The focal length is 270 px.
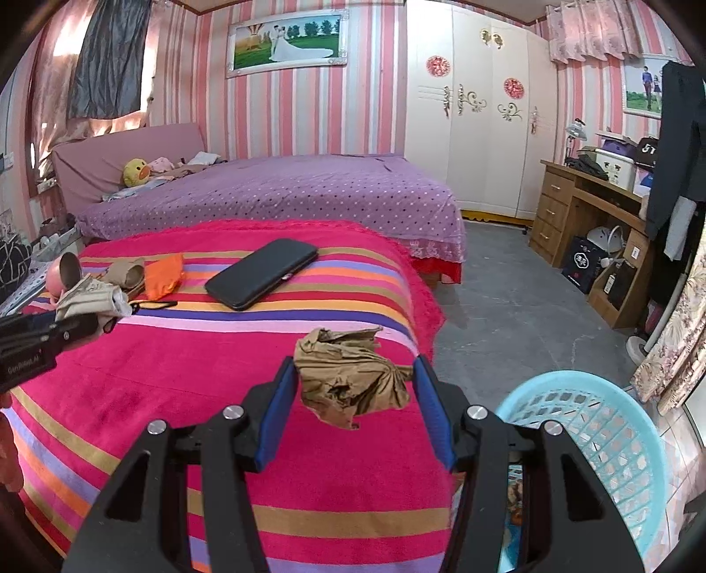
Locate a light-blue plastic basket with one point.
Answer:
(618, 423)

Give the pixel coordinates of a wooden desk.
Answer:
[587,211]

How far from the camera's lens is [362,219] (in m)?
0.995

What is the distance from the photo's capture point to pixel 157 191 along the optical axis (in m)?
1.237

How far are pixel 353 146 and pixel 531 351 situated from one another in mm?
2540

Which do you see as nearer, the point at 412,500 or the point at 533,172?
the point at 412,500

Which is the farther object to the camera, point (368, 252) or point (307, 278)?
point (368, 252)

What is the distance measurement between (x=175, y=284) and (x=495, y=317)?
3.923 ft

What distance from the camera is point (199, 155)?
2347 millimetres

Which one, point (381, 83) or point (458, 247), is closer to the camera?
point (458, 247)

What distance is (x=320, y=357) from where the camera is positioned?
0.120 m

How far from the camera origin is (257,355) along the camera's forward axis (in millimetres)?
229

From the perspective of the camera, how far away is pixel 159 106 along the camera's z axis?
5.475ft

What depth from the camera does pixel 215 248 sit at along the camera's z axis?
402 millimetres

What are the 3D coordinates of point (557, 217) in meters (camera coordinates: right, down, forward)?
(1.470, -0.516, 1.502)

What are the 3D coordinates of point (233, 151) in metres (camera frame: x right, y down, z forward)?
(-1.354, -1.557, 2.575)

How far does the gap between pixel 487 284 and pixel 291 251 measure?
127.2cm

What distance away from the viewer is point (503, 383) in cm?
79.3

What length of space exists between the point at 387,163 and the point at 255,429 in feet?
6.008
